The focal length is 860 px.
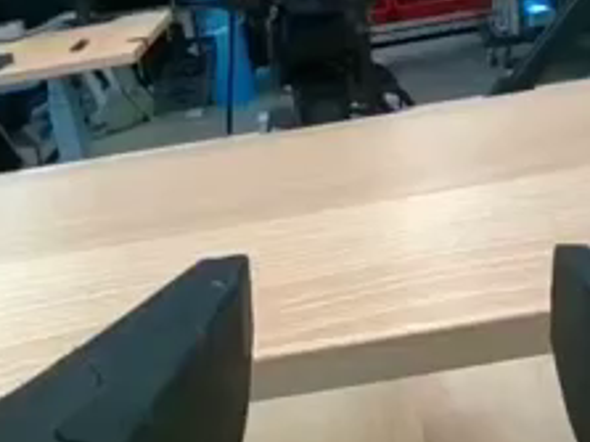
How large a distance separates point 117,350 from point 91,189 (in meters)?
0.282

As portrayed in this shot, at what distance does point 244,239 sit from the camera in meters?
0.278

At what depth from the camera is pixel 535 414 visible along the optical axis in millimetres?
402

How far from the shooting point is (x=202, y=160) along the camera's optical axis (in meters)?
0.365

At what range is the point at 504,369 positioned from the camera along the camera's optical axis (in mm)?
440

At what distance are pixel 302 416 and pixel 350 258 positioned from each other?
198mm

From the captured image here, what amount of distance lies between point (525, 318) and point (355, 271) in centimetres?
5.5

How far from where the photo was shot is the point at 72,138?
8.190 feet

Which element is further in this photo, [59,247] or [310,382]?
[59,247]

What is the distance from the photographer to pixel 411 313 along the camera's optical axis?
218mm

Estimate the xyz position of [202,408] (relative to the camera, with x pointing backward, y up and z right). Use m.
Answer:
(-0.080, -0.017, -0.008)

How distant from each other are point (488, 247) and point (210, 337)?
169 millimetres

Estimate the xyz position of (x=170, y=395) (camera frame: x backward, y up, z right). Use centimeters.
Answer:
(-7.1, -1.4, -1.0)

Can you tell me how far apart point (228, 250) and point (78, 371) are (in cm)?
19.9

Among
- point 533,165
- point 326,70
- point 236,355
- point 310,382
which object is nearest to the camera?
point 236,355

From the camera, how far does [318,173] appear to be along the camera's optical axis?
12.88 inches

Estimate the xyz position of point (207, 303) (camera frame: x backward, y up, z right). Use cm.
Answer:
(-8.8, -0.8, -0.9)

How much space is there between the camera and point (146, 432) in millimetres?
66

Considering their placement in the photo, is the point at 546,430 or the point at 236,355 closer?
the point at 236,355

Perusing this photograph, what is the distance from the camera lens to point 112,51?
2.102 meters

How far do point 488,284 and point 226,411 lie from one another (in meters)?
0.142

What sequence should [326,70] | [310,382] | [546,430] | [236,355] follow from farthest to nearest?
[326,70] → [546,430] → [310,382] → [236,355]

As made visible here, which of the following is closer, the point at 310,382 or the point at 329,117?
the point at 310,382
